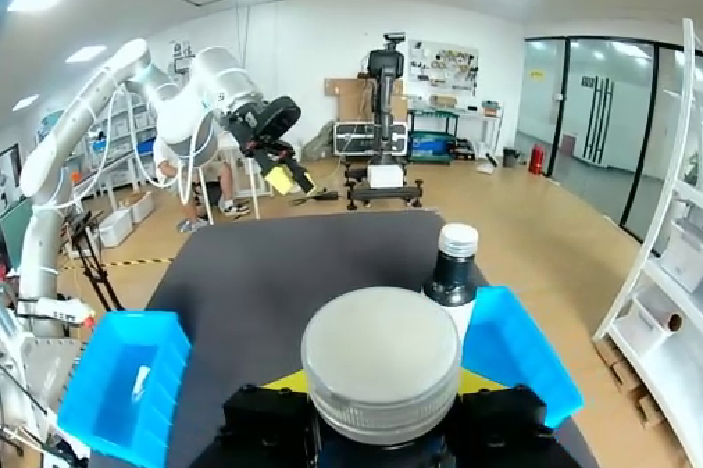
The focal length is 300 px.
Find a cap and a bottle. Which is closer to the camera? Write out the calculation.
Cap: at (381, 346), depth ≈ 7.0 cm
Bottle: at (449, 286), depth ≈ 31.1 cm
Depths: 7.0 < 31.1
Closer: cap
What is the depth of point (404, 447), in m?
0.072
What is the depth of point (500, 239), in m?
2.243
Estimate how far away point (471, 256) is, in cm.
29.5
